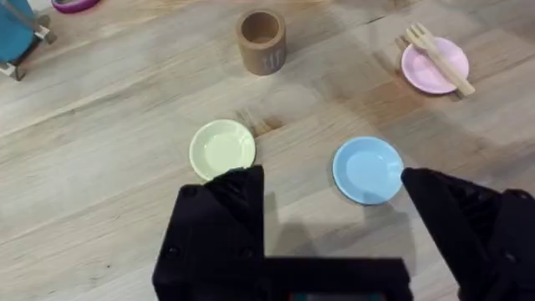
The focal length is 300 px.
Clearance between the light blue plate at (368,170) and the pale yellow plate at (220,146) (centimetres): 9.2
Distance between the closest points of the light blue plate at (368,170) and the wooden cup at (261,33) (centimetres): 12.5
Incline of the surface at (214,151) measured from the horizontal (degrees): 1
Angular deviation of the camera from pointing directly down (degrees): 17
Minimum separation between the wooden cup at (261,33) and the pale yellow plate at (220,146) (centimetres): 6.9
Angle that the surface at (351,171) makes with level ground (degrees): 2
